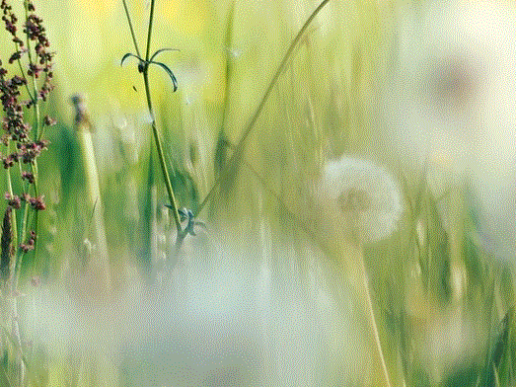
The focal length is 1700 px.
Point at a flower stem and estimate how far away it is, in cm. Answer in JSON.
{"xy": [145, 79], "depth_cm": 78.0}
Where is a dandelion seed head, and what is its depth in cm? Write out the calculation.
Pixel: (360, 198)
Edges: (331, 161), (388, 234)
Size in pixels = √((388 − 331)² + (234 − 161)²) = 93 px
True size ≈ 4.6 cm
Distance from the camera = focal length × true size ÷ size in pixels = 1700 × 4.6 ÷ 93 = 84.1 cm
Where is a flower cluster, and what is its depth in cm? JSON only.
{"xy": [27, 73], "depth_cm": 87.1}
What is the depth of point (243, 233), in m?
0.906
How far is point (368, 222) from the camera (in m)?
0.836
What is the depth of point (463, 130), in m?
0.908
